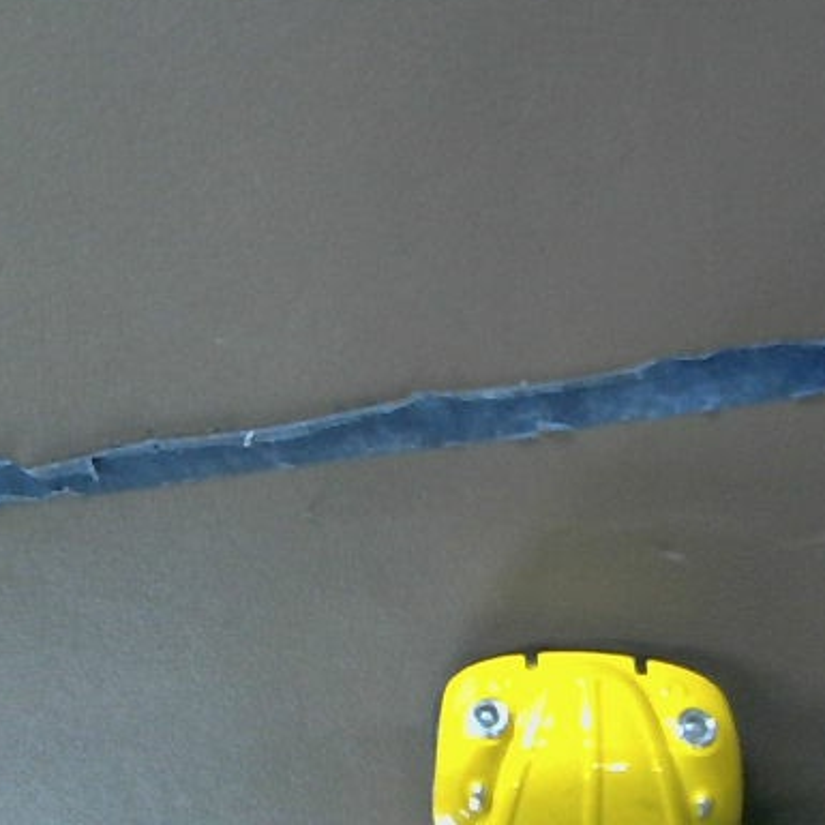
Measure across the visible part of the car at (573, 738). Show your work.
Actual size ~ 4.6 cm
Endpoints: (438, 738), (738, 738)
Size in pixels = 738 - 438 = 300 px
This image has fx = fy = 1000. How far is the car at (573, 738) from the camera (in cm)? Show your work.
Depth = focal length * actual size / size in pixels = 1000 * 4.6 / 300 = 15.3 cm
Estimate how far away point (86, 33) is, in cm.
14.5
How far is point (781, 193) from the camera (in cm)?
14.6
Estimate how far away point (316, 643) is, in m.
0.169
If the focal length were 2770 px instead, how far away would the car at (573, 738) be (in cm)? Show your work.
Depth = focal length * actual size / size in pixels = 2770 * 4.6 / 300 = 42.5 cm
